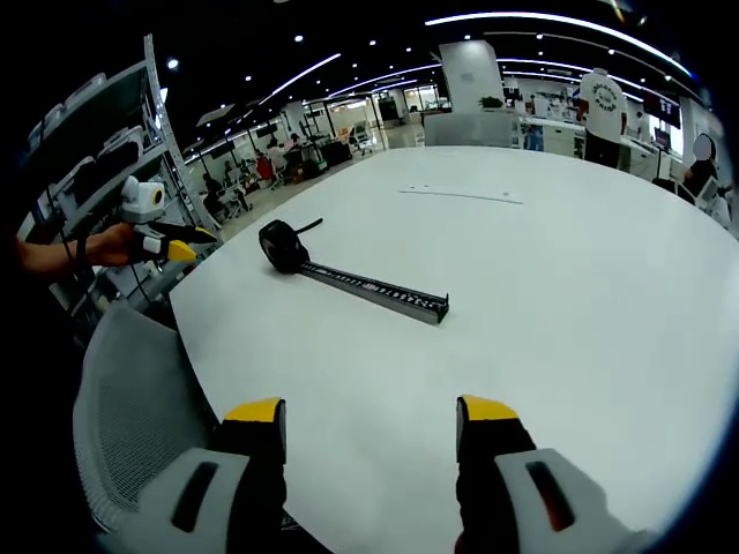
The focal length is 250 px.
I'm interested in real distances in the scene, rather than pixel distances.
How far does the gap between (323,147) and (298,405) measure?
5.366 meters

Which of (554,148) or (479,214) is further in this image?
(554,148)

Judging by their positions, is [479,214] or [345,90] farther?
[345,90]

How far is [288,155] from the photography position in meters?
4.490

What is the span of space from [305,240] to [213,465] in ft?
1.592

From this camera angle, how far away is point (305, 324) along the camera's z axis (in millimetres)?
303

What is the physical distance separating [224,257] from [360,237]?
0.408m

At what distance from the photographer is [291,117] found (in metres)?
4.942

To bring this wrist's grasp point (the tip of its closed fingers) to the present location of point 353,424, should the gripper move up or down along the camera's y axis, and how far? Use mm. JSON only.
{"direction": "down", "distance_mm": 60}

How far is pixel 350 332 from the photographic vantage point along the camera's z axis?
27.5cm

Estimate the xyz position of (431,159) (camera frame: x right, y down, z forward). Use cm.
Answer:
(21.1, -46.0, 78.9)

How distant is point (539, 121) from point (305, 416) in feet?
11.429

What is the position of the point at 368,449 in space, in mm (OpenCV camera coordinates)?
(-4, 135, 169)

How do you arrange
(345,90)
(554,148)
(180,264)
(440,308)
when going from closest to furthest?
1. (440,308)
2. (180,264)
3. (554,148)
4. (345,90)

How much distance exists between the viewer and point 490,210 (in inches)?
16.14

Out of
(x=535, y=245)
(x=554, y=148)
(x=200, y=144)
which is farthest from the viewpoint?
(x=200, y=144)

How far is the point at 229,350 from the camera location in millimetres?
299

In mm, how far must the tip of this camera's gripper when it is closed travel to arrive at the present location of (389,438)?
81

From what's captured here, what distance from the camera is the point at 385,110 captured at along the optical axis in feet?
16.760

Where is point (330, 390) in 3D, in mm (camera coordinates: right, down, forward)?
(-42, 103, 222)

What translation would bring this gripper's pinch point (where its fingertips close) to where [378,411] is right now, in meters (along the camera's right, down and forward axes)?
(0.000, 0.049, 0.070)

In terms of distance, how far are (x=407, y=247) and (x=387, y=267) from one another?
53 millimetres

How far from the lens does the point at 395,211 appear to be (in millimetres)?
492

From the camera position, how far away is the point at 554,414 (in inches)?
5.56

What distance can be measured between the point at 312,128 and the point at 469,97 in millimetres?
3766

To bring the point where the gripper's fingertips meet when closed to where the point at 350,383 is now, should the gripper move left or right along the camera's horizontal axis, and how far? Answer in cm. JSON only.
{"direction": "left", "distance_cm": 2.6}
